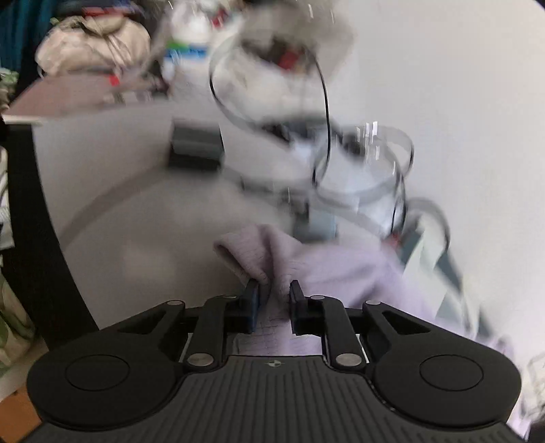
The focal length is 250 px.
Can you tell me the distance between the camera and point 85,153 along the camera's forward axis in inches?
7.56

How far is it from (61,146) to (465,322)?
0.67 meters

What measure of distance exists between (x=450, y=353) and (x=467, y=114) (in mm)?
471

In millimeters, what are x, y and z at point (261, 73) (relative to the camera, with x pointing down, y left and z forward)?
(-253, 20, 369)

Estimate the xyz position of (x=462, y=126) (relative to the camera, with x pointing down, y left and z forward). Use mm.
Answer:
(-182, -347, 344)

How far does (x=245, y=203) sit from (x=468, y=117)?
0.43m

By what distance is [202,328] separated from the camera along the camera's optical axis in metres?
0.08

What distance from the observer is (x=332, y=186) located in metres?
0.36

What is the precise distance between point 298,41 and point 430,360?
0.45 metres

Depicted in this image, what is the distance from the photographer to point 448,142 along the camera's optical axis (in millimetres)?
377

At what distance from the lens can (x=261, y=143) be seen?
1.123 feet

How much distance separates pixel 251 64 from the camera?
368 mm

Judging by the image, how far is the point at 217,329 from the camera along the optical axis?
7.5 centimetres

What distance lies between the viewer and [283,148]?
36.5 cm

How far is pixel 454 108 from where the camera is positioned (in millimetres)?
340

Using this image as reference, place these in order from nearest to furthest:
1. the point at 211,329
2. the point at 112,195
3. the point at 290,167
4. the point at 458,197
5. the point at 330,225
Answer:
the point at 211,329 < the point at 112,195 < the point at 330,225 < the point at 290,167 < the point at 458,197

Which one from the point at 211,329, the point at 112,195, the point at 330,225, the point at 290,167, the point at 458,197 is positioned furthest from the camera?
the point at 458,197

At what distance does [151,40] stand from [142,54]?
0.175ft

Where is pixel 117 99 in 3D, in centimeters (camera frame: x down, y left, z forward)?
(-17.9, 22.0, 27.8)

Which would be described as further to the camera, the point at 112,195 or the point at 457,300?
the point at 457,300

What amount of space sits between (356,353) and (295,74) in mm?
438

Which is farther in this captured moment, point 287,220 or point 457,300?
point 457,300

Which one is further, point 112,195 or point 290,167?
point 290,167
